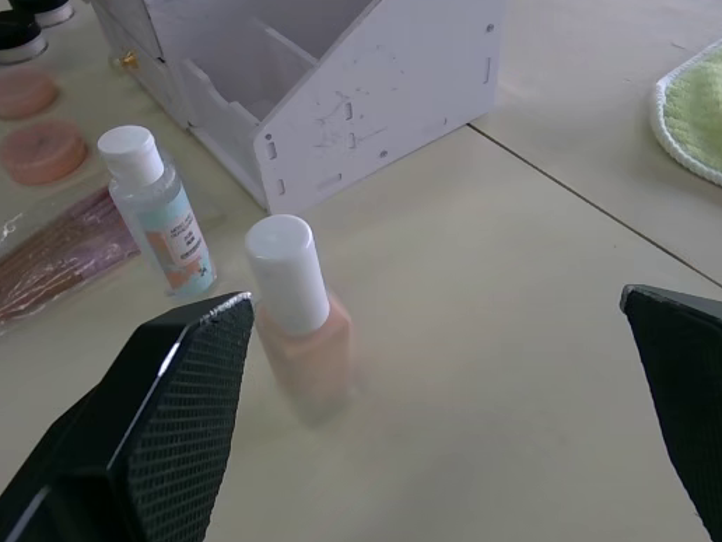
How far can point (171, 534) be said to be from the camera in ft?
0.219

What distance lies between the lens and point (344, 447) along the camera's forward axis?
0.788ft

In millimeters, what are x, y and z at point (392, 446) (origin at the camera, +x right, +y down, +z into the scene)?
(14, 76, 239)

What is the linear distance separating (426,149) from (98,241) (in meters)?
0.216

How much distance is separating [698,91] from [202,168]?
0.359m

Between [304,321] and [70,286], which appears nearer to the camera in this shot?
[304,321]

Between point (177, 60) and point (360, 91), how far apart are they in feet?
0.408

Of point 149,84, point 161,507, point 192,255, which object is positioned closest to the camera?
point 161,507

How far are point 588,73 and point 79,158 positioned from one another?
389mm

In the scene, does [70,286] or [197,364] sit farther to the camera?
[70,286]

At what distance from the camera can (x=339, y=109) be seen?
305mm

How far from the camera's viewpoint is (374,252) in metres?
0.316

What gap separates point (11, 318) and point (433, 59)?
27.6 centimetres

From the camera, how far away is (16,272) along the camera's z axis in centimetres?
32.0

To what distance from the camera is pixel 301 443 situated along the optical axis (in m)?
0.243

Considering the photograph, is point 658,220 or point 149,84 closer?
point 658,220

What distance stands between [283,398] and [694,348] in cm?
20.5

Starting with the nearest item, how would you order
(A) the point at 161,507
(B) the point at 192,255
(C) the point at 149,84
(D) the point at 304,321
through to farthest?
(A) the point at 161,507 < (D) the point at 304,321 < (B) the point at 192,255 < (C) the point at 149,84

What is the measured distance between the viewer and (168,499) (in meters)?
0.067

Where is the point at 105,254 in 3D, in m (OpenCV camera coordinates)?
(-0.147, -0.010, 0.324)

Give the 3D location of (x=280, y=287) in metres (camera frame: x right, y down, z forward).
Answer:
(-0.027, 0.006, 0.190)

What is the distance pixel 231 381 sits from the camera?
91mm

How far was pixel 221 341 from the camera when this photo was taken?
87 millimetres
